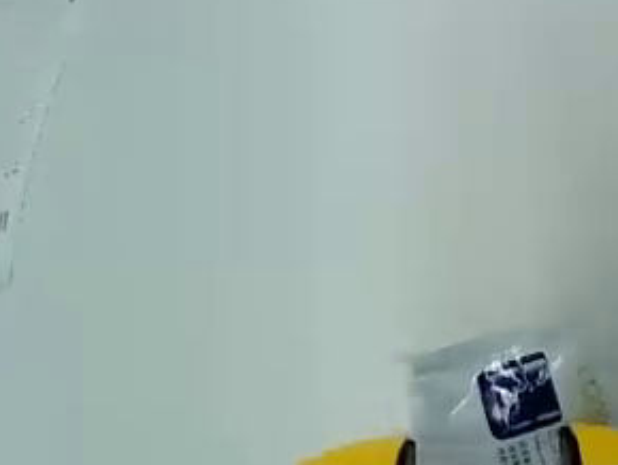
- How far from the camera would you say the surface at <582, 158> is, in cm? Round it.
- Approx. 12 cm.
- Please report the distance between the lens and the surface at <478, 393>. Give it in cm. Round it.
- Approx. 12 cm.
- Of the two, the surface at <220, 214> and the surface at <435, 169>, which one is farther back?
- The surface at <220, 214>.
